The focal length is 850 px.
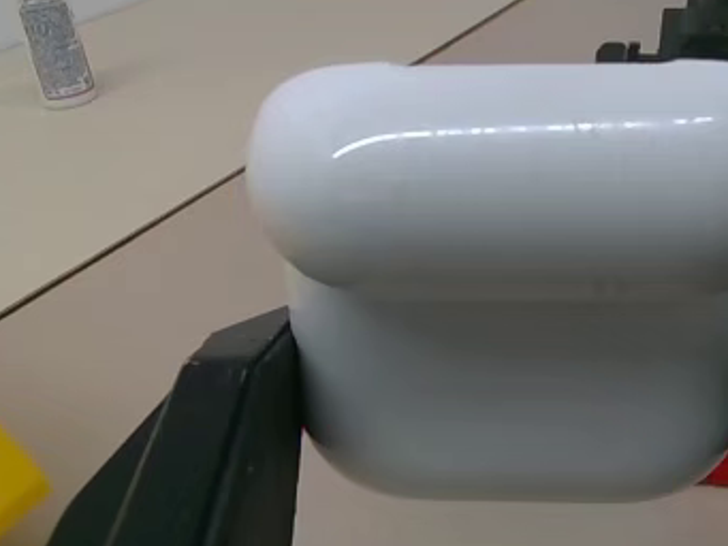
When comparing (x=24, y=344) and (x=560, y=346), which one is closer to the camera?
(x=560, y=346)

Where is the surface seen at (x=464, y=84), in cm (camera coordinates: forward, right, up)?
(7.8, 0.9, 1.7)

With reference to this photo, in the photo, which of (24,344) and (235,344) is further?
(24,344)

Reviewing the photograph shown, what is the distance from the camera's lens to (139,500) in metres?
0.066

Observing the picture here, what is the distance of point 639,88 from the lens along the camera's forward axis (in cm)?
7.5

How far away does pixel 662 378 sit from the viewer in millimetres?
84

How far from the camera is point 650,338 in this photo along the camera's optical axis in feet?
0.272

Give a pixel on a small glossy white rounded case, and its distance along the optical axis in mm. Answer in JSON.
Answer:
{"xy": [534, 278], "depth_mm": 76}

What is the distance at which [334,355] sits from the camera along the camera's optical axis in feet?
0.291

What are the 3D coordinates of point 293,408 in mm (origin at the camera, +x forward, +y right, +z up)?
(92, -8, -15)

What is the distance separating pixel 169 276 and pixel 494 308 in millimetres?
289

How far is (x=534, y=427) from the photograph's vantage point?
88 mm

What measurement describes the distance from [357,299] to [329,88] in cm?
2.1

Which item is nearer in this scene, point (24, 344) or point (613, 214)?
point (613, 214)

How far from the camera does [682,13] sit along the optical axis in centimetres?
24.8

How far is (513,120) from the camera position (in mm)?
74

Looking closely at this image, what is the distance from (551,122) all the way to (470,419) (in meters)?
0.033
